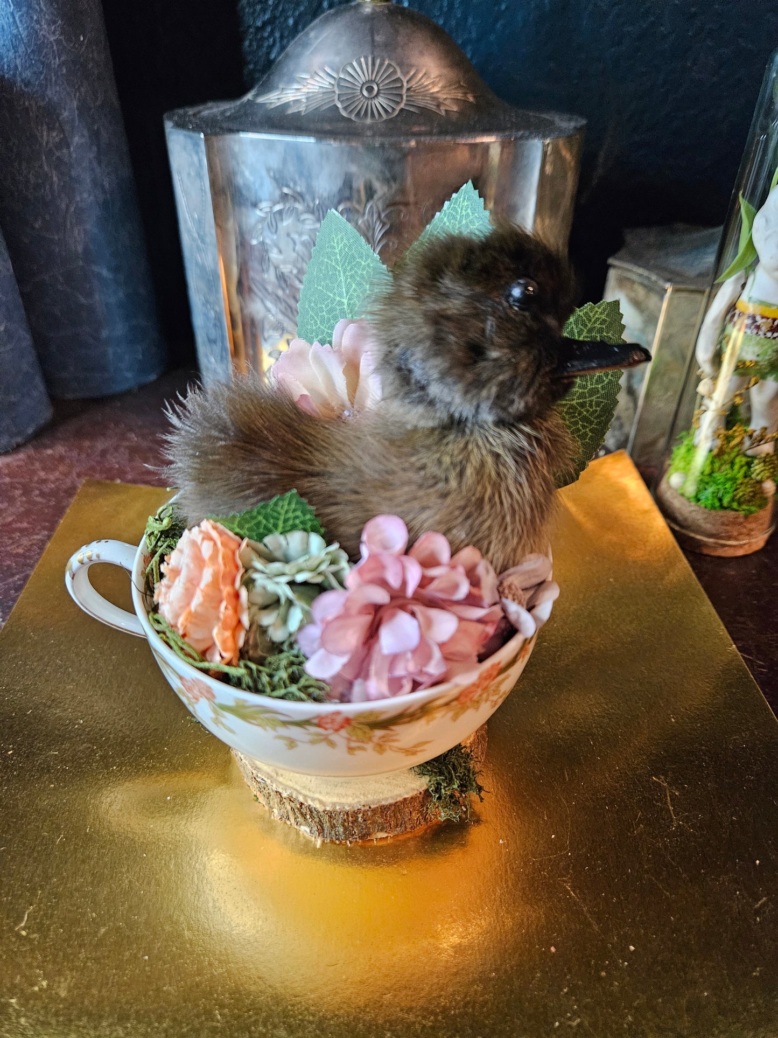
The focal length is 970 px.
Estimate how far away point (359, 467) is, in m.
0.23
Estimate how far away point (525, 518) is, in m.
0.23
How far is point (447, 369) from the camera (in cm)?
22.2
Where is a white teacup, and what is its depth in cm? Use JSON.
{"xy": [306, 724], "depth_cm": 21.4}
